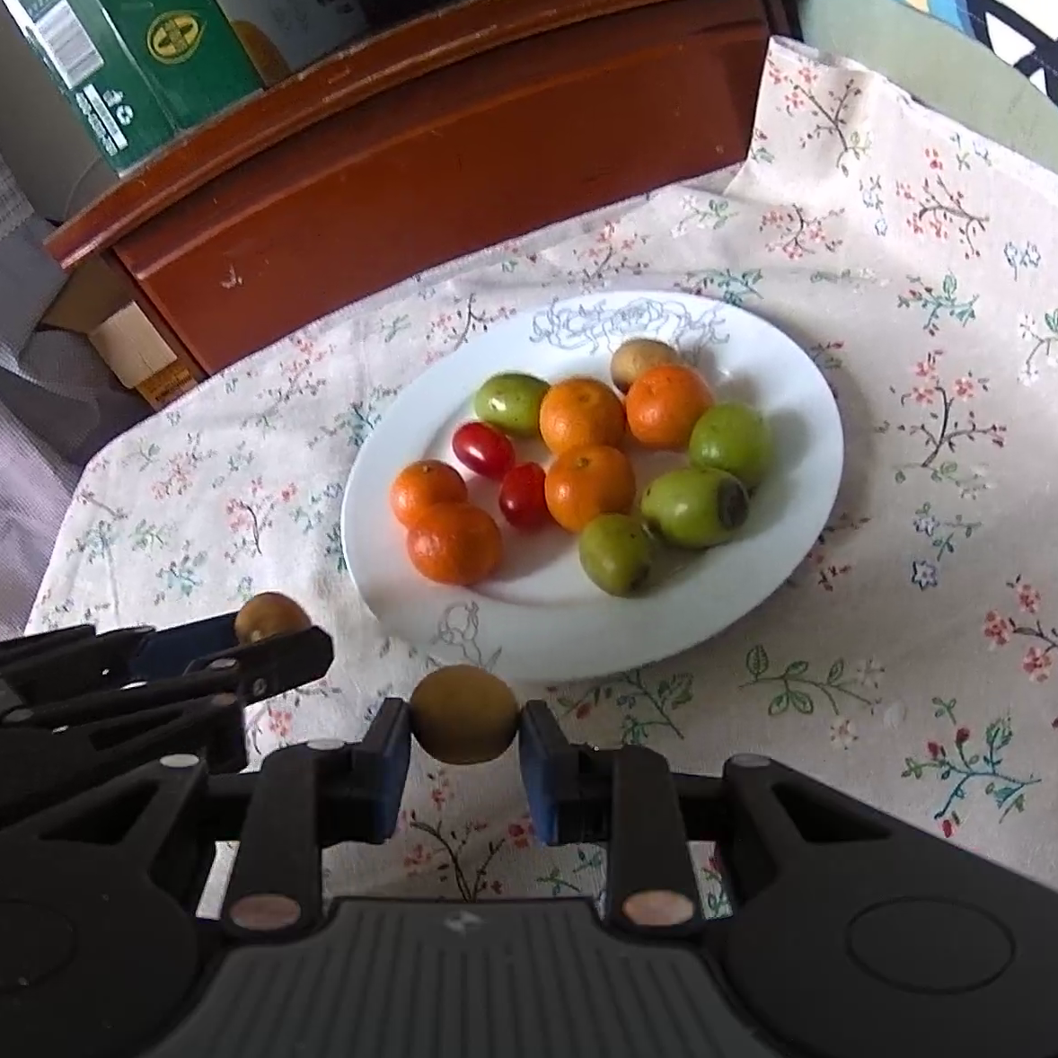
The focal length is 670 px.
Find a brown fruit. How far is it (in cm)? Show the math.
Pixel: (462, 709)
Edges: (464, 665), (464, 764)
Apparent span = 764 − 665 = 99 px
True span ≈ 2.1 cm
Depth = focal length × true span / apparent span = 670 × 2.1 / 99 = 14.2 cm
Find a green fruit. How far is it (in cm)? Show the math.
Pixel: (692, 507)
Edges: (694, 469), (694, 548)
Apparent span = 548 − 469 = 79 px
True span ≈ 2.5 cm
Depth = focal length × true span / apparent span = 670 × 2.5 / 79 = 21.2 cm
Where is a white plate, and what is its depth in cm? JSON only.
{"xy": [537, 621], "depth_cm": 21.7}
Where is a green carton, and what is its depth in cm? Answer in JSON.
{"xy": [133, 37], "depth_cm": 24.4}
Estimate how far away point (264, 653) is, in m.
0.184
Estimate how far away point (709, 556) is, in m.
0.206
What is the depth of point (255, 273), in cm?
38.1
